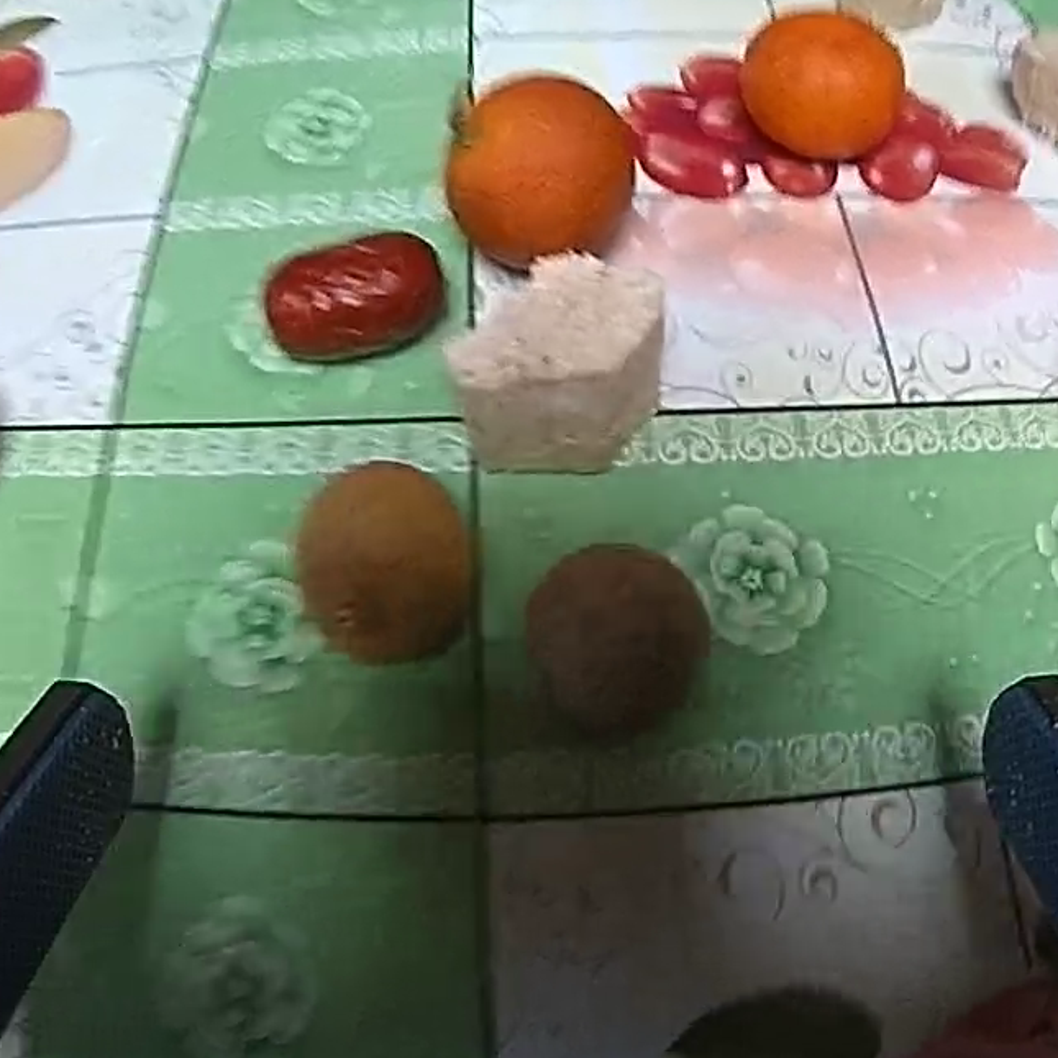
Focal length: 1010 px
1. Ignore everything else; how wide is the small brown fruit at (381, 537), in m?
~0.022 m
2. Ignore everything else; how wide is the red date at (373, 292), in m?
~0.018 m
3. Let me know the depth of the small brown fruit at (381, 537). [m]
~0.122 m
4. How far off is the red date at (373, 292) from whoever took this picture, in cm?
~15.1 cm
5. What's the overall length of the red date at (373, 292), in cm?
~2.8 cm
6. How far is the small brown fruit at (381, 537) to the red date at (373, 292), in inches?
~1.7 in
